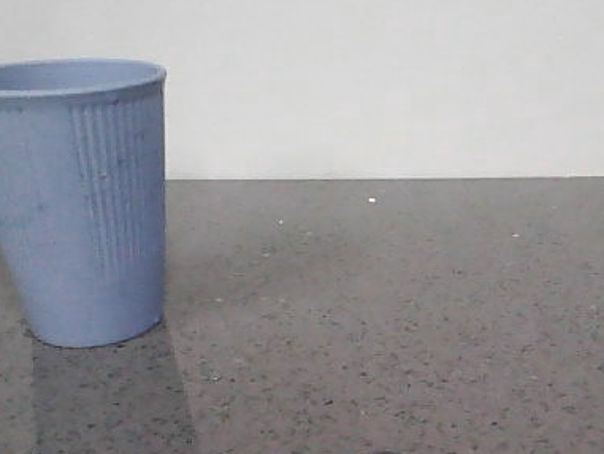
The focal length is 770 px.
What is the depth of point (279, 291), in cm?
38.6
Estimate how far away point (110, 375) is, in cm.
30.8
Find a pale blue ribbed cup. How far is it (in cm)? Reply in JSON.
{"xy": [67, 202], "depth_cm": 29.4}
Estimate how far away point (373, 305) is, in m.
0.370
